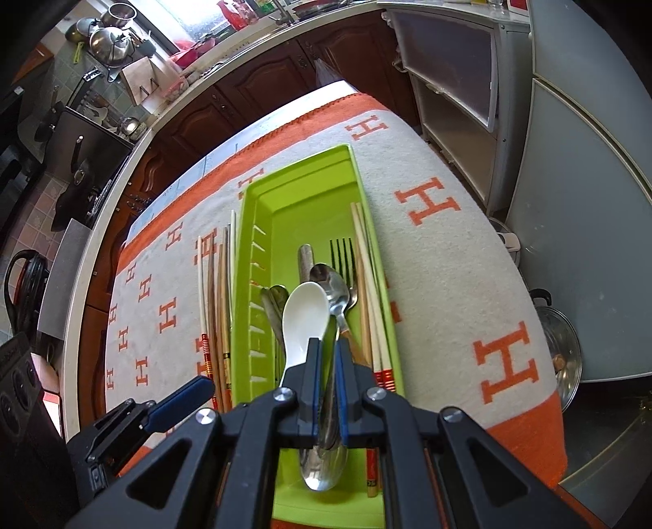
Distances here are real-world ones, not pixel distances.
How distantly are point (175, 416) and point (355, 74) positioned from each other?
3.780 feet

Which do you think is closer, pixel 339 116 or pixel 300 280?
pixel 300 280

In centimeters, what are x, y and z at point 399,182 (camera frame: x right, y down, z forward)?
(7.0, -9.6, 22.3)

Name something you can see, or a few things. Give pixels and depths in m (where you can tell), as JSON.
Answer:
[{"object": "lime green utensil tray", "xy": [302, 195], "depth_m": 0.256}, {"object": "white ceramic spoon", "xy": [304, 322], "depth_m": 0.178}, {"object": "fork", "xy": [342, 252], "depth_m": 0.214}, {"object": "steel pot", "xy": [562, 358]}]

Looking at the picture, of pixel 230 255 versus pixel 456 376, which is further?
pixel 230 255

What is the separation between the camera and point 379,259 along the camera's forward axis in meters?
0.15

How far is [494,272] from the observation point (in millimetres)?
158

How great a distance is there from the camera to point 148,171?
0.72m

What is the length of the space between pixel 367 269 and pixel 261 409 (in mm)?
138

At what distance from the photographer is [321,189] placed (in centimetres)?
24.9

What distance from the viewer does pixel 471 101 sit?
1.494 feet

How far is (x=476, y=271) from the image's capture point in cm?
16.5

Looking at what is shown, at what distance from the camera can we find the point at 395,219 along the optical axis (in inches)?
8.24

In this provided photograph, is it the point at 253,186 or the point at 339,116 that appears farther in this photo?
the point at 339,116

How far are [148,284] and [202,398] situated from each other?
0.32m

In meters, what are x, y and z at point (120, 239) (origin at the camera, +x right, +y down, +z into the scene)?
(-0.639, -0.126, 0.568)

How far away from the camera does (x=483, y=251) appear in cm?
16.8

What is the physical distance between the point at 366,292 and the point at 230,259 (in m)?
0.17
